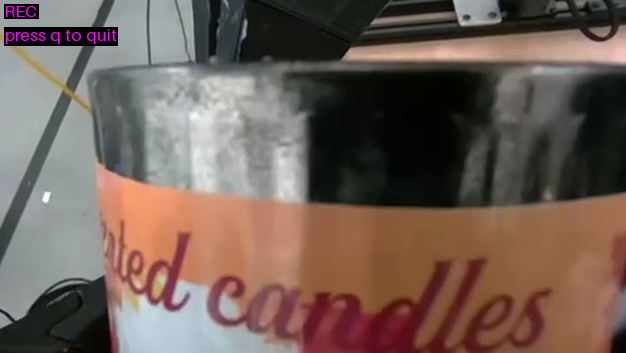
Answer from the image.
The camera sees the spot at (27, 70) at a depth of 200.1 centimeters.
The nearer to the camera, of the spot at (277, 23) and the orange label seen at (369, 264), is the orange label seen at (369, 264).
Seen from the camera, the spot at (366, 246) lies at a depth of 4.2 centimeters.
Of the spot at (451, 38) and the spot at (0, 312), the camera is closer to the spot at (451, 38).
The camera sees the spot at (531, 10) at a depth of 51.8 centimeters.
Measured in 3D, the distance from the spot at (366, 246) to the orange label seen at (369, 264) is 0.2 centimeters.
